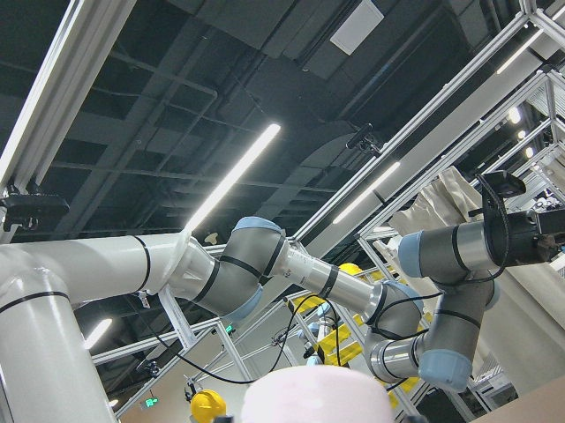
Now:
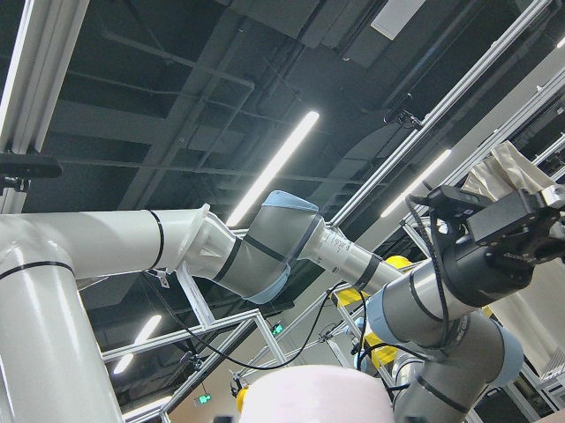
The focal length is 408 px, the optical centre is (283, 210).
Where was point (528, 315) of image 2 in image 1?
hidden
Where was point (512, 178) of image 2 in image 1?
[456, 200]
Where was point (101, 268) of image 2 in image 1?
[92, 294]
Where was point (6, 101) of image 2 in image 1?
[16, 139]
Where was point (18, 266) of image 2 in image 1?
[21, 298]
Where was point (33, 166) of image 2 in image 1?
[44, 206]
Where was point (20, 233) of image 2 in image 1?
[21, 264]
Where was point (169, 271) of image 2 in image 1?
[151, 293]
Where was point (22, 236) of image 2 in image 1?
[23, 268]
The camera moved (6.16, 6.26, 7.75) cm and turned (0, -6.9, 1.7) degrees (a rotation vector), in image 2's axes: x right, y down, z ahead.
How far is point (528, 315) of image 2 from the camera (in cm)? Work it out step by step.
In image 1: hidden, so can't triangulate
Depth by eye: about 205.1 cm
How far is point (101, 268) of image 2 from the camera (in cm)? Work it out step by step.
In image 1: (92, 294)
Lens distortion: small
With the camera's turn undone = (92, 294) rotated by (0, 6.9, -1.7) degrees = (151, 295)
Shift in x = 151 - 101 = 50 px
Pixels from centre = 151 - 283 = -132 px
Depth = (focal length * move right - pixels from centre * move ahead) / shift = (408 * 6.16 - (-132) * 7.75) / 50 = (2513.28 - (-1023)) / 50 = 3536.28 / 50 = 70.7 cm
